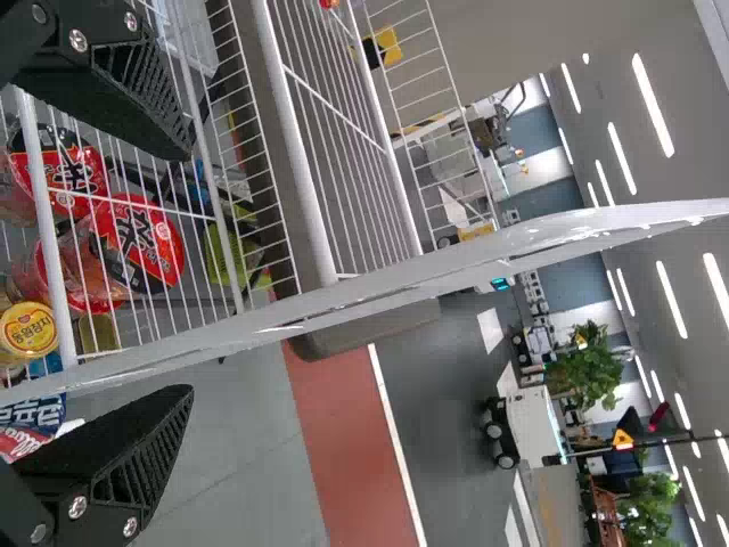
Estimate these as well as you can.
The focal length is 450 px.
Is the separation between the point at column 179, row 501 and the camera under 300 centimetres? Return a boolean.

true

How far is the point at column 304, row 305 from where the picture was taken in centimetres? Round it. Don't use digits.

thirty-one centimetres

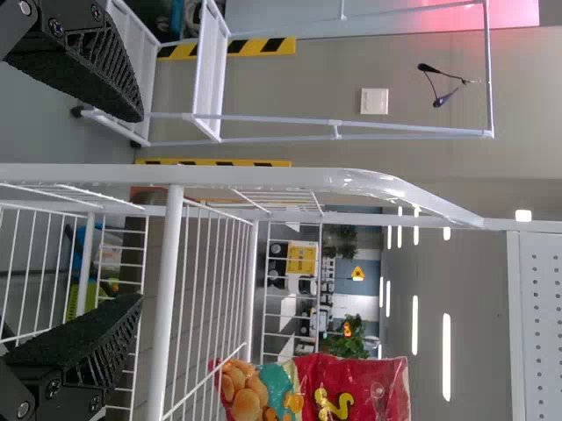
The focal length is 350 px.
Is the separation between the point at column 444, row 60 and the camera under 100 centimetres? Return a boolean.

false

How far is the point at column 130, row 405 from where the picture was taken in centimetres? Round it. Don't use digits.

fifty-one centimetres

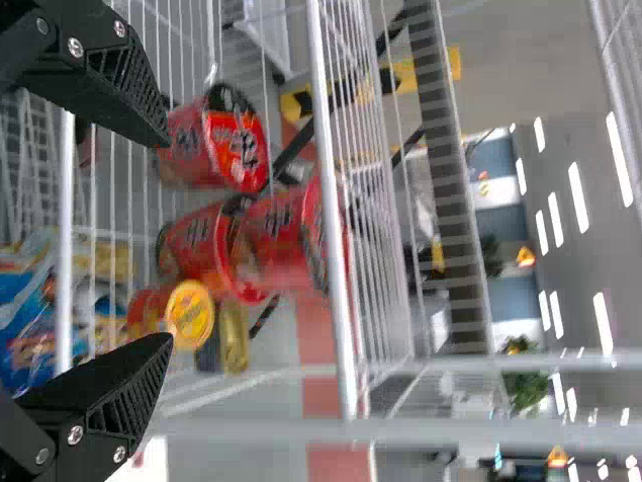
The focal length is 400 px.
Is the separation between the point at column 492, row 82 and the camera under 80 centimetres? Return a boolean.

false

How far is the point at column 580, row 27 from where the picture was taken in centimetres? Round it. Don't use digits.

one hundred thirty-nine centimetres

